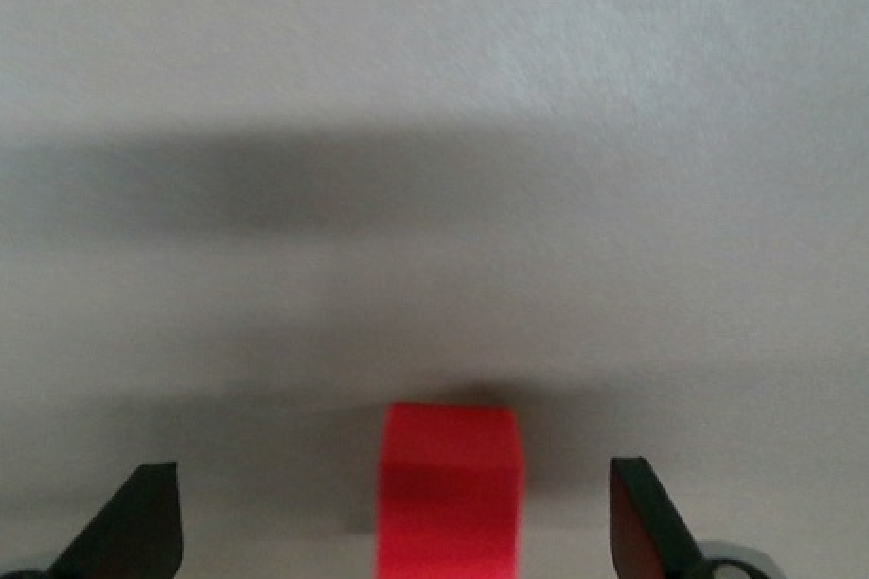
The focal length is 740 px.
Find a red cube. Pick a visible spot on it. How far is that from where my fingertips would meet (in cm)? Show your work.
Where the fingertips would meet: pixel (395, 473), depth ≈ 16.4 cm
Red cube: pixel (447, 494), depth ≈ 17.3 cm
Forward = object depth - fingertip depth = 17.3 - 16.4 = 0.9 cm
Right of the fingertips ≈ 1.2 cm
Down from the fingertips ≈ 0.8 cm
Distance = √(forward² + right² + down²) = √(0.9² + 1.2² + 0.8²) = 1.7 cm
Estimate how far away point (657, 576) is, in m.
0.114
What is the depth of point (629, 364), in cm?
20.3
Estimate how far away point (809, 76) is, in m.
0.192
